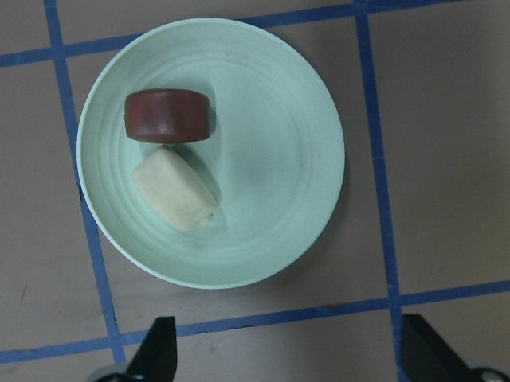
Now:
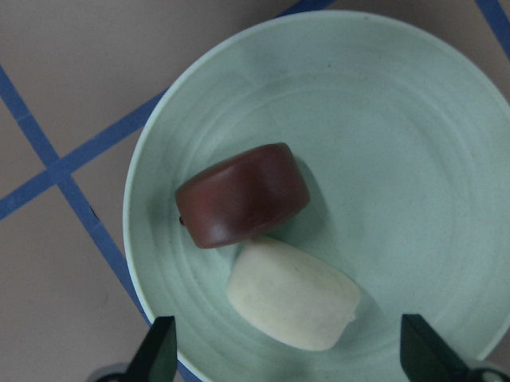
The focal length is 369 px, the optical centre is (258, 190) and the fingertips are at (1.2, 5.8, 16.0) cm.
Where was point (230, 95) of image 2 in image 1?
[189, 53]
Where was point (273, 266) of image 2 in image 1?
[165, 163]
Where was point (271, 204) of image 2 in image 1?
[180, 126]
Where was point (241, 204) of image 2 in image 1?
[162, 118]
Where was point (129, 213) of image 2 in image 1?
[92, 98]
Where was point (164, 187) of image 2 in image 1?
[122, 91]
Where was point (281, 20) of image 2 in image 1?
[234, 22]
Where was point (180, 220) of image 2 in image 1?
[123, 117]
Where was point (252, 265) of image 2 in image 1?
[154, 159]
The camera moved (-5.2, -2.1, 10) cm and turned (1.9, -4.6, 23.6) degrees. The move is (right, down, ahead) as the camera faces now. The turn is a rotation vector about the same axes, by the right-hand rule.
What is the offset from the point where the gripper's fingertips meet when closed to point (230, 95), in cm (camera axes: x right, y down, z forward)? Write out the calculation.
Match in image 1: (189, 53)
Lens distortion: small
Corrected for the turn = (189, 53) rotated by (-1.9, 4.6, -23.6) degrees = (174, 101)
Shift in x = 174 - 230 = -56 px
Pixels from centre = 174 - 258 = -84 px
Depth = (focal length * move right - pixels from centre * move ahead) / shift = (369 * (-5.2) - (-84) * 10) / (-56) = (-1918.8 - (-840)) / (-56) = -1078.8 / (-56) = 19.3 cm
Right of the camera = (x - centre x) * depth / focal length = (230 - 258) * 19.3 / 369 = -1.5 cm
Down from the camera = (y - centre y) * depth / focal length = (95 - 190) * 19.3 / 369 = -5.0 cm
From the fingertips = (right, down, depth) - fingertips = (-1.5, -5.0, 19.3) - (1.2, 5.8, 16.0) = (-2.7, -10.8, 3.3) cm
Would closing now pinch that exact spot? no
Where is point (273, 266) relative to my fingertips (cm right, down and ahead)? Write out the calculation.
Match in image 1: (165, 163)
Lens distortion: small
Corrected for the turn = (165, 163) rotated by (-1.9, 4.6, -23.6) degrees = (195, 208)
Shift in x = 195 - 273 = -78 px
Pixels from centre = 195 - 258 = -63 px
Depth = (focal length * move right - pixels from centre * move ahead) / shift = (369 * (-5.2) - (-63) * 10) / (-78) = (-1918.8 - (-630)) / (-78) = -1288.8 / (-78) = 16.5 cm
Right of the camera = (x - centre x) * depth / focal length = (273 - 258) * 16.5 / 369 = 0.7 cm
Down from the camera = (y - centre y) * depth / focal length = (266 - 190) * 16.5 / 369 = 3.4 cm
From the fingertips = (right, down, depth) - fingertips = (0.7, 3.4, 16.5) - (1.2, 5.8, 16.0) = (-0.5, -2.4, 0.5) cm
Would closing now pinch that exact spot? no
